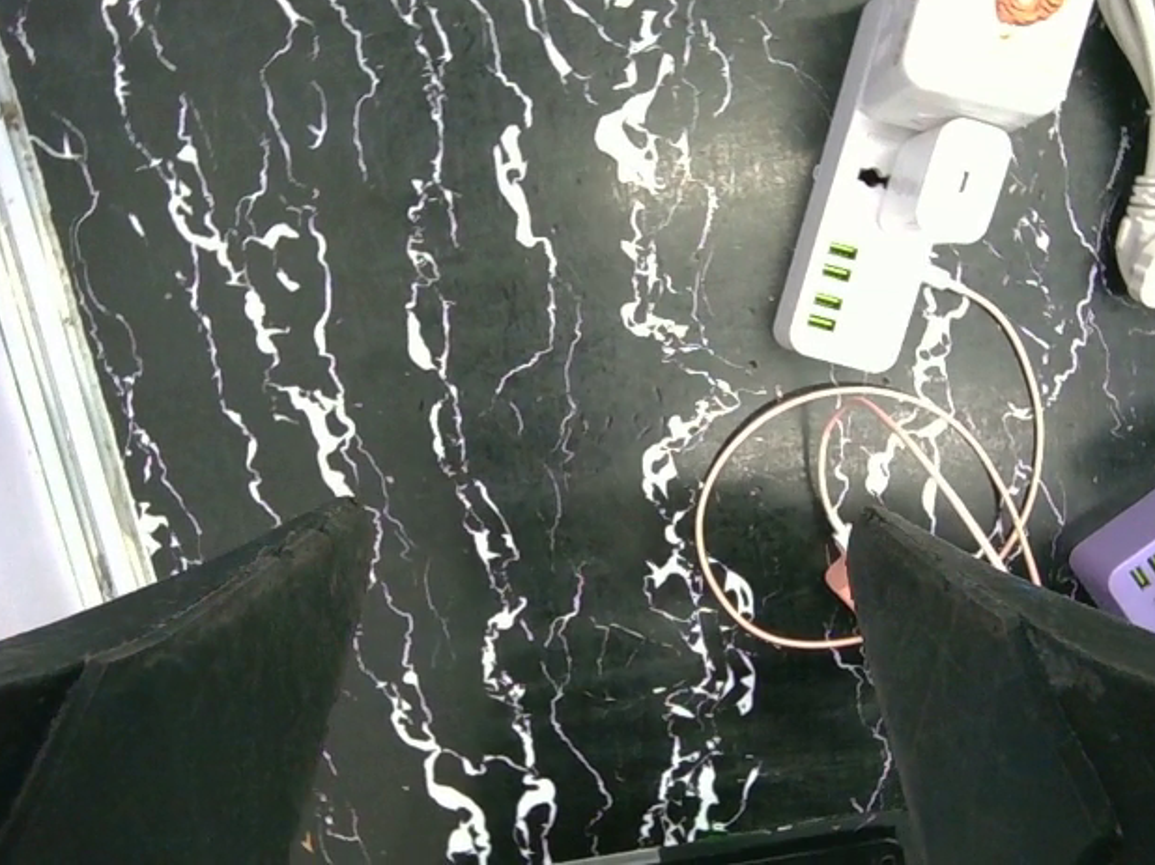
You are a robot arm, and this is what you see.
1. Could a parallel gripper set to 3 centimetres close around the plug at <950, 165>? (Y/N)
N
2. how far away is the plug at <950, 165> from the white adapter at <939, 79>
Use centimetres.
approximately 3.4 centimetres
